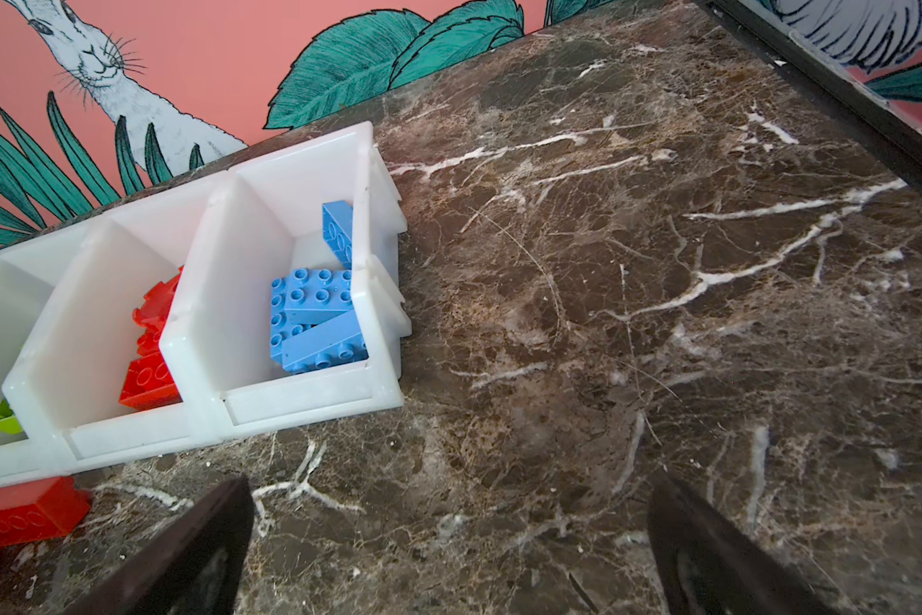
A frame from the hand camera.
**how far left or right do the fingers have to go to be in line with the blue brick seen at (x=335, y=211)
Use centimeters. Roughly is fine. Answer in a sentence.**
Laterally, the blue brick seen at (x=335, y=211) lies away from the gripper tips by 8 cm left.

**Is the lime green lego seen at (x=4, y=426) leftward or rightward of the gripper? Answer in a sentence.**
Relative to my fingers, the lime green lego seen at (x=4, y=426) is on my left.

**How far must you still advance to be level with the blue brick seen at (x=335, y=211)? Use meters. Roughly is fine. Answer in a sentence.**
In the gripper's forward direction, the gap from the tips to the blue brick seen at (x=335, y=211) measures 0.24 m.

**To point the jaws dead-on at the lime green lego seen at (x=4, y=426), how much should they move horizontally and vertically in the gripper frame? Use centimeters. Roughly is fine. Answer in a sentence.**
To center the lime green lego seen at (x=4, y=426) on the tool axis, the gripper moves 33 cm left and 14 cm down.

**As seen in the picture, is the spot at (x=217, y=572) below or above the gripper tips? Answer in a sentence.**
In the picture, the spot at (x=217, y=572) is below the gripper tips.

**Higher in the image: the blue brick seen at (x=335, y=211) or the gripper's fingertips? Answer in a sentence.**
The blue brick seen at (x=335, y=211) is higher in the image.

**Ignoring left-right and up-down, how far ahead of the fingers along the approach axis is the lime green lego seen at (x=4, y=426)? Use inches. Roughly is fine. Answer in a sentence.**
Counting only the direction the gripper points, the lime green lego seen at (x=4, y=426) is ahead of the jaw tips by 6 in.

